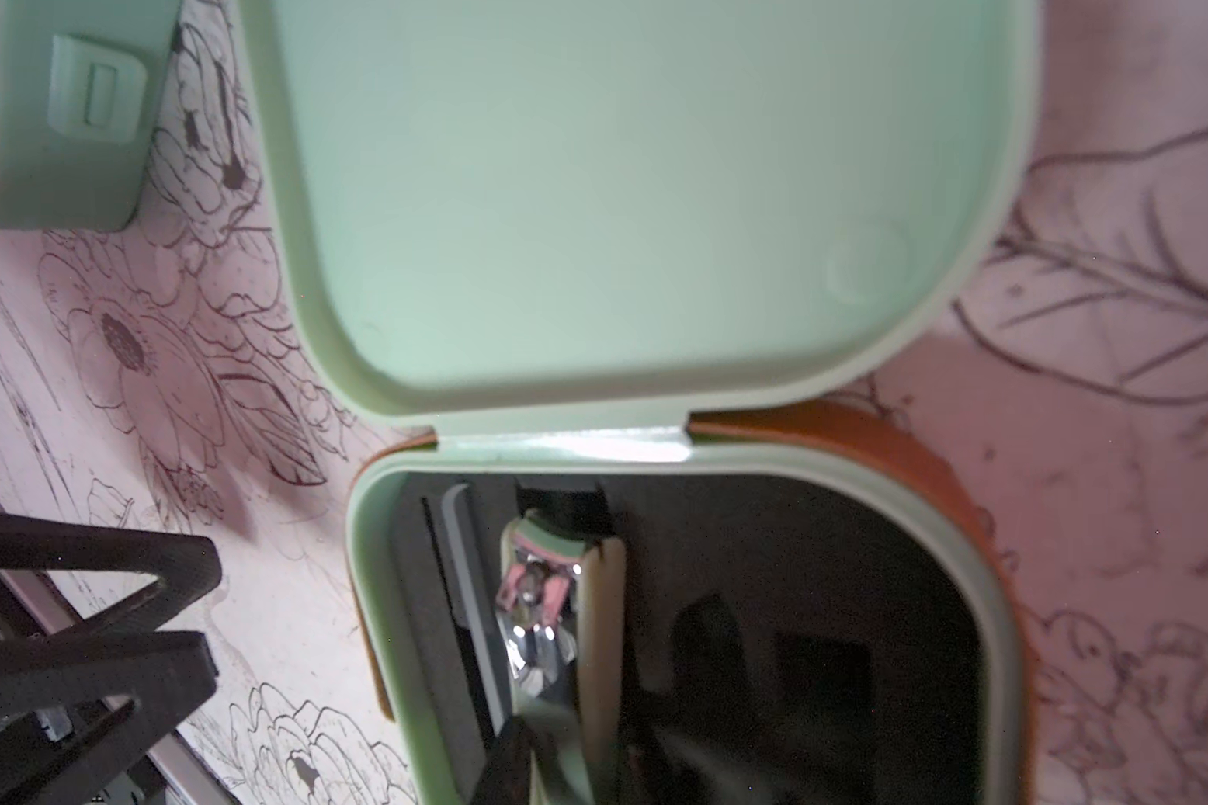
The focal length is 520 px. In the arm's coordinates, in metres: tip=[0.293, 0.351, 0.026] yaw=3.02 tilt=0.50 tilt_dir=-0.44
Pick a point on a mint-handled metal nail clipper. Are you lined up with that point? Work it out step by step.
Mint-handled metal nail clipper: at (551, 629)
Where the gripper would land: (578, 745)
Gap right in the picture: about -0.001 m
Gap up in the picture: about 0.027 m
Picture right, in the arm's axes = (cos(yaw), sin(yaw)) = (cos(3.02), sin(3.02)) = (-0.993, 0.121)
Picture up, in the arm's axes = (-sin(yaw), cos(yaw)) = (-0.121, -0.993)
Move = gap right * picture right + gap up * picture up = -0.001 * (-0.993, 0.121) + 0.027 * (-0.121, -0.993) = (-0.002, -0.027) m
Target = tip + move = (0.293, 0.351) + (-0.002, -0.027) = (0.291, 0.324) m
Distance to move = sqrt((-0.002)^2 + (-0.027)^2) = 0.027 m
Lined up (within 0.02 m)? 0.027 >= 0.02, so no
